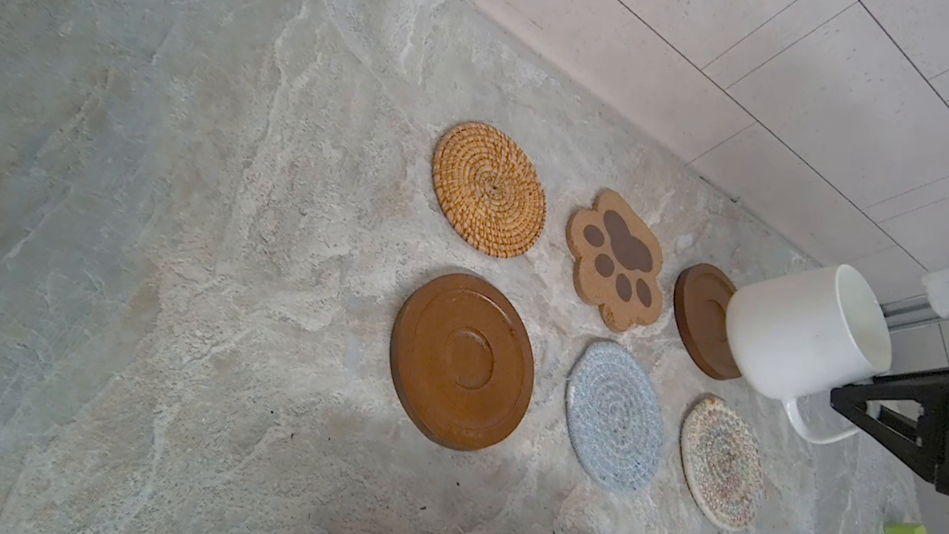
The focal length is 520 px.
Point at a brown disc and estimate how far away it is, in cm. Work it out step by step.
Pixel: (704, 319)
Opposite edges: (702, 263), (709, 376)
Apparent size = √((709 − 702)² + (376 − 263)²) = 113 px
Real size ≈ 10.8 cm
Depth = focal length × real size / apparent size = 520 × 10.8 / 113 = 49.7 cm
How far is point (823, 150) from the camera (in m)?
0.589
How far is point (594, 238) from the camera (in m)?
0.464
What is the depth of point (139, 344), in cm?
26.3
